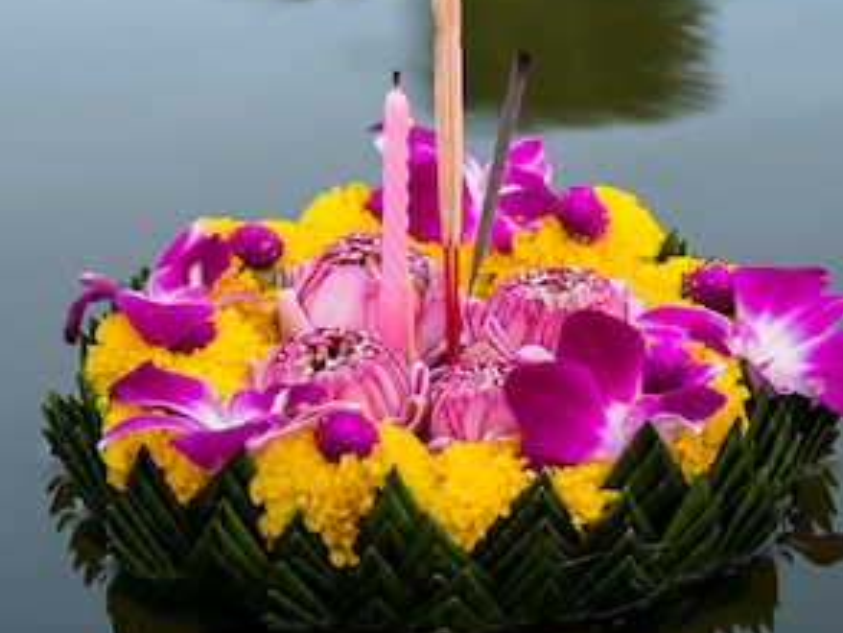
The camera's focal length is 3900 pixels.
Operator: Less than 70 centimetres from the camera: is that where the flower arrangement at (453,384) is?
Robot: nope
Operator: Less than 50 centimetres from the camera: is that where the green leaf trim at (430,565) is?
Robot: nope
Operator: Less than 40 centimetres from the camera: is that where the incense stick at (499,159) is?
Robot: nope
Operator: Less than 210 centimetres from the camera: is that where the spot at pixel (640,542) is?
Robot: yep
Operator: Less than 220 centimetres from the camera: is that where the pink candle at (395,225) is?
Robot: yep
Operator: Less than 60 centimetres from the camera: is that where the spot at pixel (597,559) is?
Robot: nope
